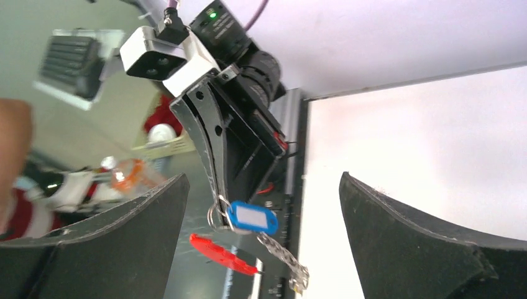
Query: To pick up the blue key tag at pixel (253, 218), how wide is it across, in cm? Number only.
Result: 2.0
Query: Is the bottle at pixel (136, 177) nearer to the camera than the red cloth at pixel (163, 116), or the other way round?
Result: bottle
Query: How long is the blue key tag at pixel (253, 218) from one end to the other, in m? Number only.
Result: 0.043
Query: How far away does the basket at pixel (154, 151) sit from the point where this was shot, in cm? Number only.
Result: 88.3
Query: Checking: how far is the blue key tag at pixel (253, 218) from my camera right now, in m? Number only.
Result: 0.214
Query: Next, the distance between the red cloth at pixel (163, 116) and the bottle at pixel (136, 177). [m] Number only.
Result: 0.298
